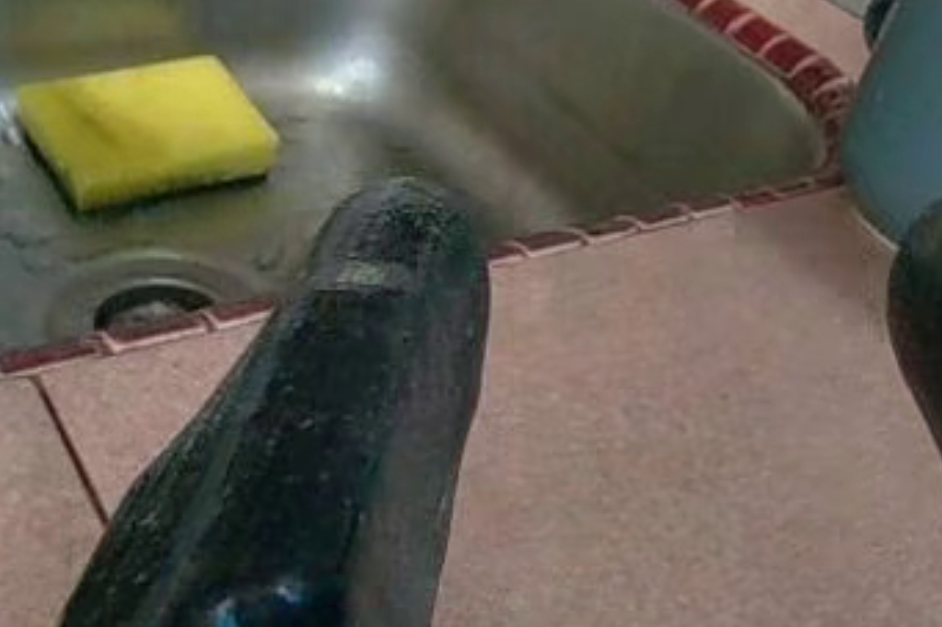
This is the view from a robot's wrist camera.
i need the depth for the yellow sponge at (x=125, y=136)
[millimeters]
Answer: ~495 mm
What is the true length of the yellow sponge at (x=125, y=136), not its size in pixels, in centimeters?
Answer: ~9.6 cm
